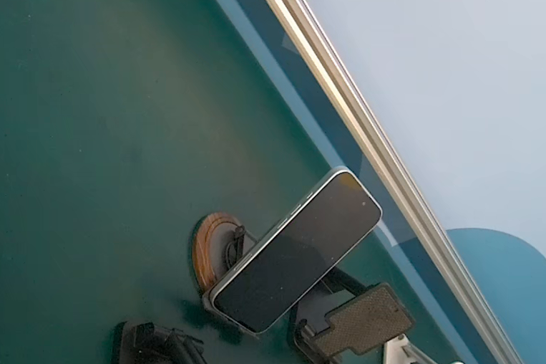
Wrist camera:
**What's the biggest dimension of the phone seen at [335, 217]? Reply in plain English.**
The real-world length of the phone seen at [335, 217] comes to approximately 14.4 cm.

